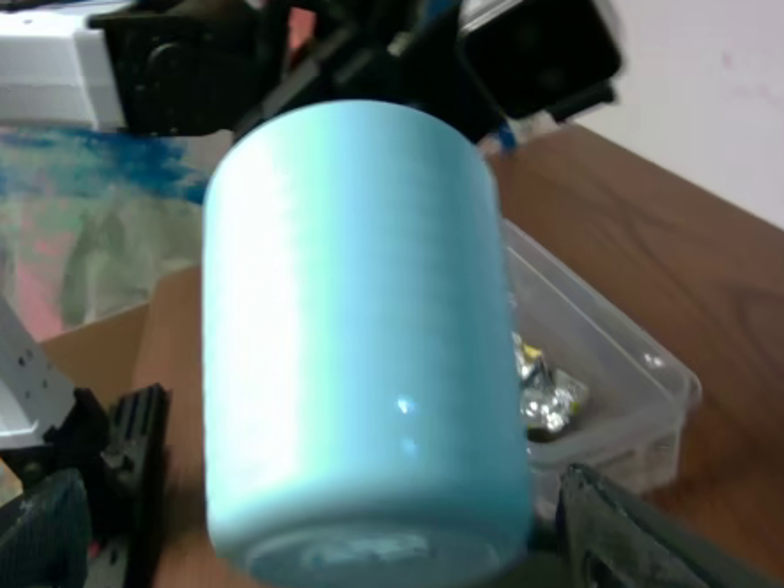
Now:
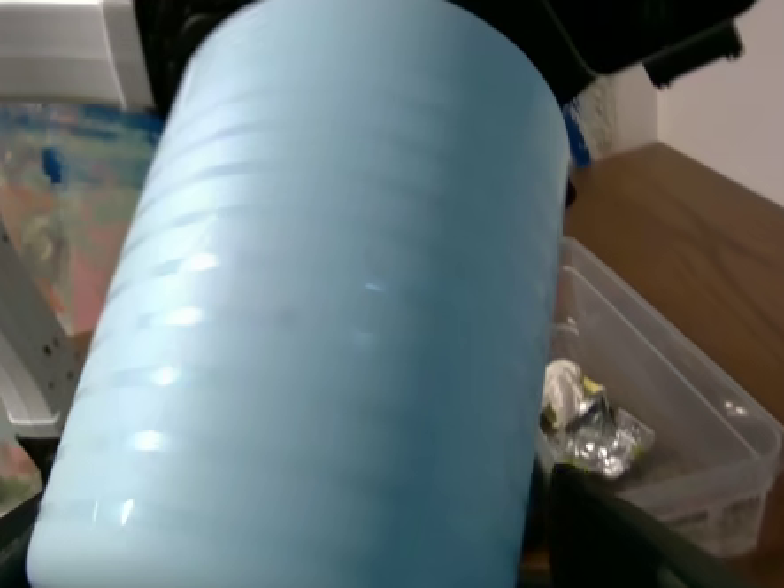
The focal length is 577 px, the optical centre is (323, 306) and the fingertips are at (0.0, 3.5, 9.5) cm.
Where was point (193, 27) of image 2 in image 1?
[161, 54]
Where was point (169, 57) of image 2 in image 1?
[138, 81]
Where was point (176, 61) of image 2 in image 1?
[145, 84]
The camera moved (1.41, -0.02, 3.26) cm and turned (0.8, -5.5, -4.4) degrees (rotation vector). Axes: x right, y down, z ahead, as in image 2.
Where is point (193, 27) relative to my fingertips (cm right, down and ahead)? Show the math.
Match in image 1: (161, 54)
Lens distortion: small
With the camera's turn undone = (161, 54) rotated by (-0.8, 5.5, 4.4) degrees = (239, 59)
Parallax in x = 239 − 193 = 46 px
Pixels from centre = 239 − 323 = -84 px
Depth = (focal length × move right − pixels from centre × move ahead) ÷ parallax = (577 × 1.41 − (-84) × 3.26) ÷ 46 = (813.57 − (-273.84)) ÷ 46 = 1087.41 ÷ 46 = 23.6 cm
Right of the camera ≈ -5.4 cm
Down from the camera ≈ -11.6 cm
Offset = (right, down, depth) − fingertips = (-5.4, -11.6, 23.6) − (0.0, 3.5, 9.5) = (-5.4, -15.1, 14.1) cm
Between the fingers? no
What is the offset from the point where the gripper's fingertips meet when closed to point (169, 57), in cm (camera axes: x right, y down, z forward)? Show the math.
Match in image 1: (138, 81)
Lens distortion: small
With the camera's turn undone = (138, 81) rotated by (-0.8, 5.5, 4.4) degrees = (215, 84)
Parallax in x = 215 − 169 = 46 px
Pixels from centre = 215 − 323 = -108 px
Depth = (focal length × move right − pixels from centre × move ahead) ÷ parallax = (577 × 1.41 − (-108) × 3.26) ÷ 46 = (813.57 − (-352.08)) ÷ 46 = 1165.65 ÷ 46 = 25.3 cm
Right of the camera ≈ -6.9 cm
Down from the camera ≈ -11.1 cm
Offset = (right, down, depth) − fingertips = (-6.9, -11.1, 25.3) − (0.0, 3.5, 9.5) = (-6.9, -14.6, 15.8) cm
Between the fingers? no
